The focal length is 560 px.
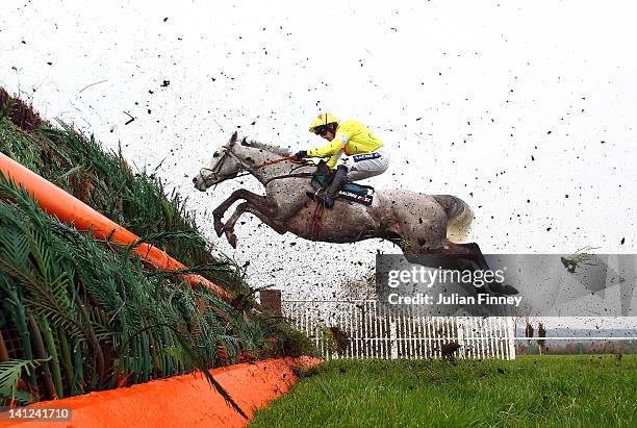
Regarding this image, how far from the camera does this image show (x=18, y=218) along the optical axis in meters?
1.36

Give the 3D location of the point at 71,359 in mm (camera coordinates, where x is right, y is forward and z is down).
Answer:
(-626, 1409, 369)

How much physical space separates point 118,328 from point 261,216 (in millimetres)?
8010

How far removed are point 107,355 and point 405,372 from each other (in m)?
3.99

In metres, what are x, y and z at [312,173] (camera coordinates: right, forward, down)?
(-0.10, 9.52, -0.69)

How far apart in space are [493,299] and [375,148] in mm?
5354

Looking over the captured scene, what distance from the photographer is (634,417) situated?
2.45 metres

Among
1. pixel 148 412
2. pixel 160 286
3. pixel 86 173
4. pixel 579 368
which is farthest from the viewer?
pixel 579 368

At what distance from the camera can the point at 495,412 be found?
9.07 ft

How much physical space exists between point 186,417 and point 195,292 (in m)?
1.12

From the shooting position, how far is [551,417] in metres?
2.68

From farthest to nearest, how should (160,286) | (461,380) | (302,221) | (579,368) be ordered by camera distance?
(302,221) > (579,368) > (461,380) > (160,286)

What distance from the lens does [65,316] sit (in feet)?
4.45

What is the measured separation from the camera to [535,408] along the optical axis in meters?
3.01

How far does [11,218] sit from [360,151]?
26.2 feet

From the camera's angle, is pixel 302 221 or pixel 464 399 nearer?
pixel 464 399

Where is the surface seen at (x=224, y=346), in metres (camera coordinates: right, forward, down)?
(-0.50, 2.94, 0.70)

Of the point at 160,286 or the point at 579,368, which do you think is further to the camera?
the point at 579,368

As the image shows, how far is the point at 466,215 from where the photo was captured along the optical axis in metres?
11.6

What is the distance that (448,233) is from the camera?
11.6 meters

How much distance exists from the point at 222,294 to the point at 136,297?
2.09m

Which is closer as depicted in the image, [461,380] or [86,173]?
[86,173]

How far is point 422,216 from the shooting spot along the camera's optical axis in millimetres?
11047
